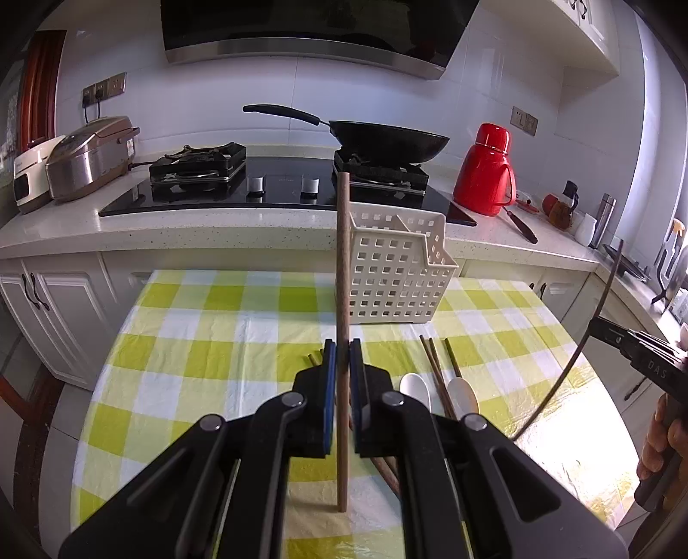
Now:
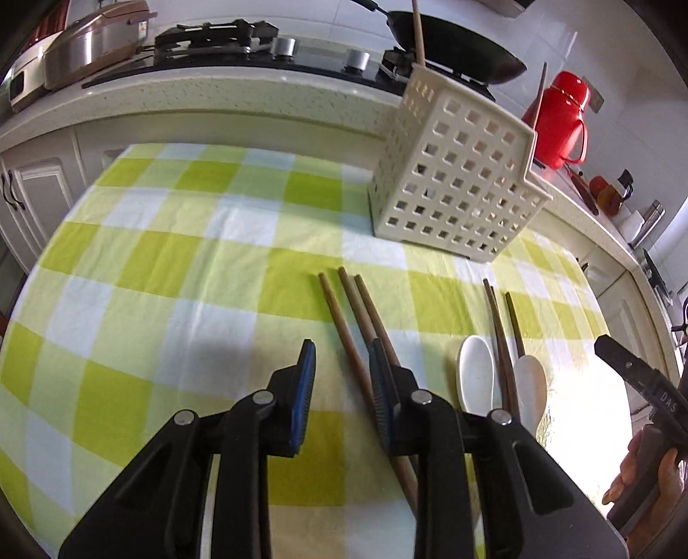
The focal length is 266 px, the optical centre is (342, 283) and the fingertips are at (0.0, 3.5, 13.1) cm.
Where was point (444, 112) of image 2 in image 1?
[360, 246]
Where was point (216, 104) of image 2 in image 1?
[220, 245]
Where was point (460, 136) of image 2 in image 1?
[375, 256]
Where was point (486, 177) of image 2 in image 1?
[401, 272]
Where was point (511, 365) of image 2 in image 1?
[445, 387]
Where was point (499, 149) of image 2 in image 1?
[404, 254]
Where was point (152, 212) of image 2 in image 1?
[194, 327]
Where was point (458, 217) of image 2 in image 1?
[392, 301]
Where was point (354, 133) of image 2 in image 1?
[318, 251]
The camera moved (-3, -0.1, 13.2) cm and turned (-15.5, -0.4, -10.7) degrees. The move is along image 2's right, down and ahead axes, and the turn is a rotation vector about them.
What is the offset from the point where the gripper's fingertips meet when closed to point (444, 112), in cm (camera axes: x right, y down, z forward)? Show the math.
Match in image 1: (360, 246)
Lens distortion: too large to triangulate
Estimated depth ~ 13.6 cm
Right of the camera ~ 6.5 cm
Down from the camera ~ -10.9 cm
Offset = (right, down, depth) - fingertips = (6.5, -10.9, 13.6) - (0.0, 3.5, 13.1) = (6.5, -14.4, 0.5) cm
Between the fingers? no
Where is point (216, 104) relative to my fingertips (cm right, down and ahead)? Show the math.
Match in image 1: (220, 245)
Lens distortion: too large to triangulate
Estimated depth ~ 20.8 cm
Right of the camera ~ -13.1 cm
Down from the camera ~ -18.7 cm
Offset = (right, down, depth) - fingertips = (-13.1, -18.7, 20.8) - (0.0, 3.5, 13.1) = (-13.1, -22.2, 7.7) cm
Between the fingers? no
